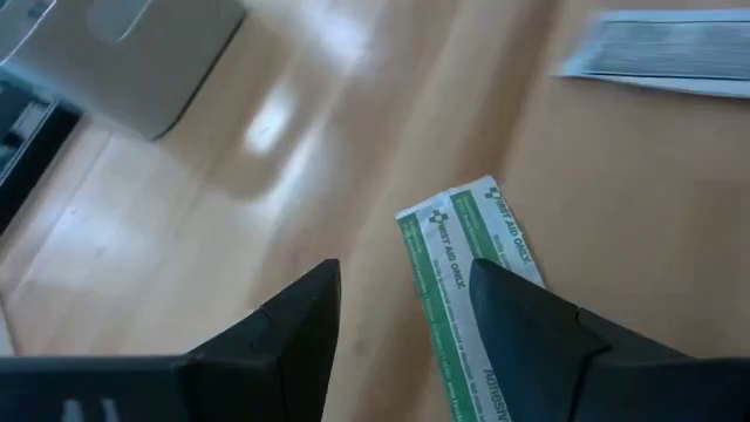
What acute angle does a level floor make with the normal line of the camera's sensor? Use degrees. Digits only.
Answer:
51
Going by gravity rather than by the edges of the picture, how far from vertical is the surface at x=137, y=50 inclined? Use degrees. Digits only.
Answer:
4
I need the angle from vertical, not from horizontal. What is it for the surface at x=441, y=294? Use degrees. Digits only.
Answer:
90
